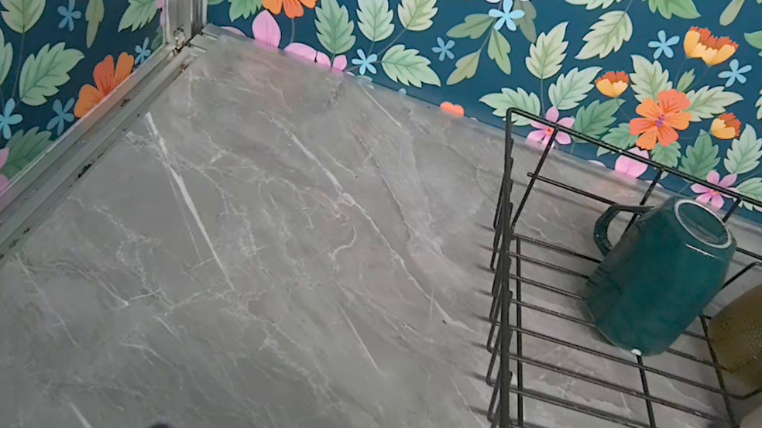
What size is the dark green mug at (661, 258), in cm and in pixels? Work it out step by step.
Physical size ≈ 12.5 cm
Edges: (652, 354), (668, 201)
Size in pixels = √((668 - 652)² + (354 - 201)²) = 154 px
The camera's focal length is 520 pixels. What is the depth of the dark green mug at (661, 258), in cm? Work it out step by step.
Distance from the camera = focal length × physical size / size in pixels = 520 × 12.5 / 154 = 42.2 cm
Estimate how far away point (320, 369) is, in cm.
37.1
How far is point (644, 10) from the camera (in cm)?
59.4
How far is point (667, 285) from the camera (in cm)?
39.9
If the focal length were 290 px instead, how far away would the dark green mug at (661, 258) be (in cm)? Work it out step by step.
Distance from the camera = focal length × physical size / size in pixels = 290 × 12.5 / 154 = 23.5 cm
